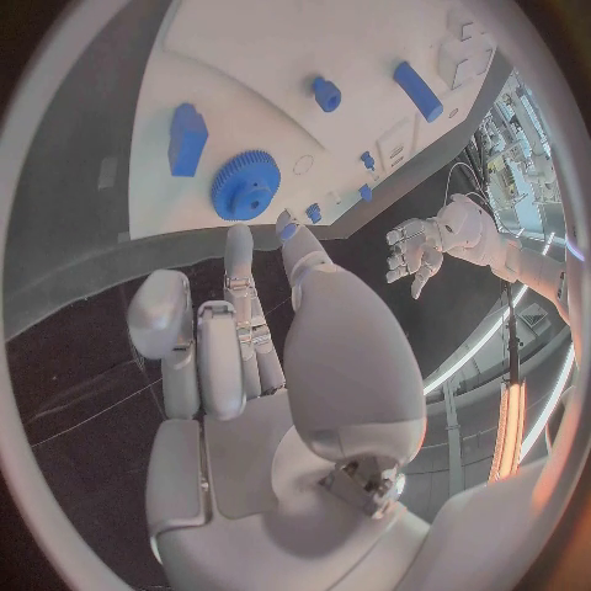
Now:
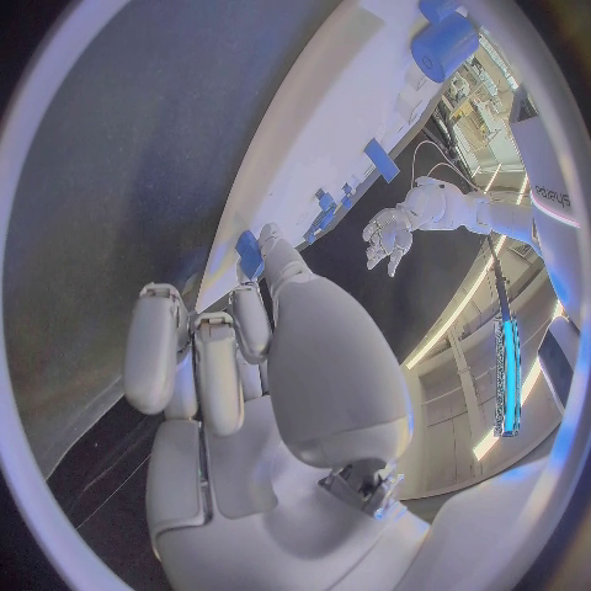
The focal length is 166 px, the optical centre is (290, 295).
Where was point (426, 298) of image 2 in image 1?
[431, 342]
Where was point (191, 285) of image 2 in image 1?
[114, 174]
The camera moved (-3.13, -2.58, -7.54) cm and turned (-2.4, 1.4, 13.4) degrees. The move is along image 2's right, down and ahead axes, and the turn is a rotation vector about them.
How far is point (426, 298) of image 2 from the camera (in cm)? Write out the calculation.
In image 1: (431, 342)
Lens distortion: too large to triangulate
Estimated depth: about 103.5 cm
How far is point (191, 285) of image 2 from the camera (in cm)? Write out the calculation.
In image 1: (114, 174)
Lens distortion: too large to triangulate
Estimated depth: about 12.3 cm
